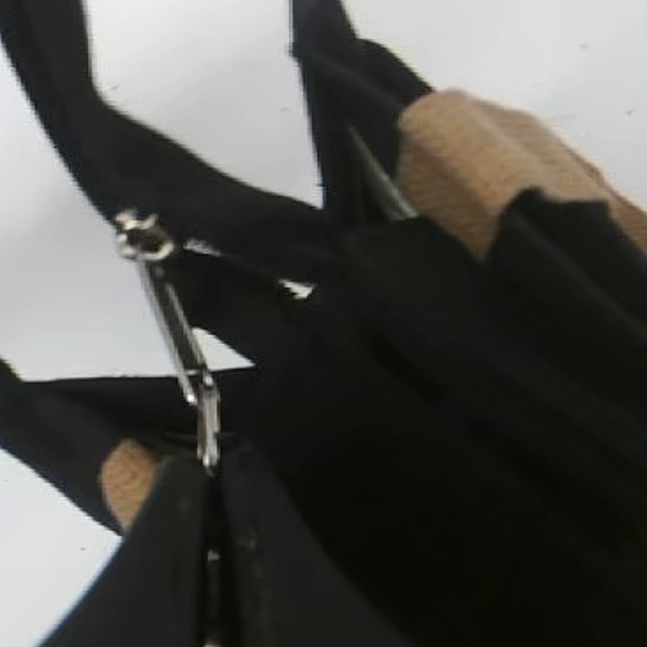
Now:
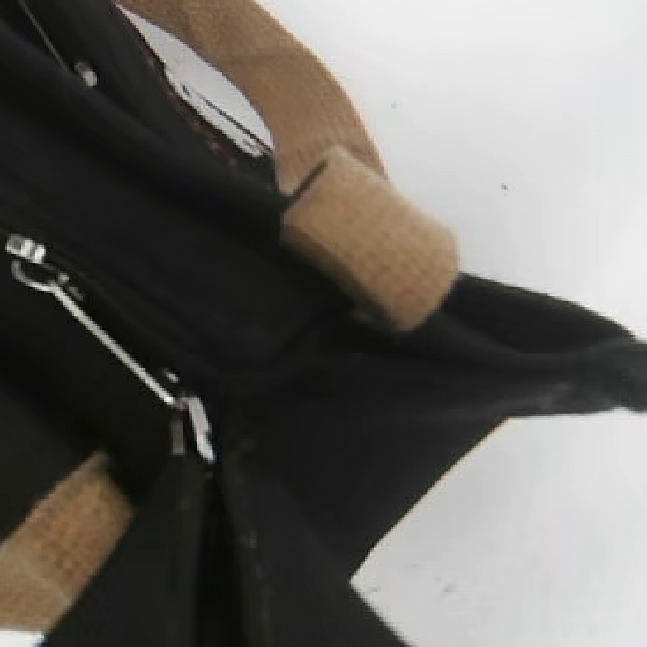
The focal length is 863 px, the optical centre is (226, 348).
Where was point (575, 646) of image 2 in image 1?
out of view
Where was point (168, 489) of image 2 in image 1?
on the gripper
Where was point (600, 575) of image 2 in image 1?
out of view
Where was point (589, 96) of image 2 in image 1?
out of view
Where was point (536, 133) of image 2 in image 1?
out of view
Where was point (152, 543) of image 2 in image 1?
on the gripper
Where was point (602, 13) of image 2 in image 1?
out of view
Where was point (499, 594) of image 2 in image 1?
out of view
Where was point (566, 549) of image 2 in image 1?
out of view
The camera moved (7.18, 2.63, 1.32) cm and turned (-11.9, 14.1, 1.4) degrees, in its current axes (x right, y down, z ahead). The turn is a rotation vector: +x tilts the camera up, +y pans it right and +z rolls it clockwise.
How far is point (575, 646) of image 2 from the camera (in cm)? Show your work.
Same point in image 1: out of view, so can't triangulate
Depth by eye ≈ 29.2 cm
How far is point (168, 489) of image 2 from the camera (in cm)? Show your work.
Same point in image 1: it moves with the camera, so can't triangulate
Depth by eye ≈ 10.6 cm
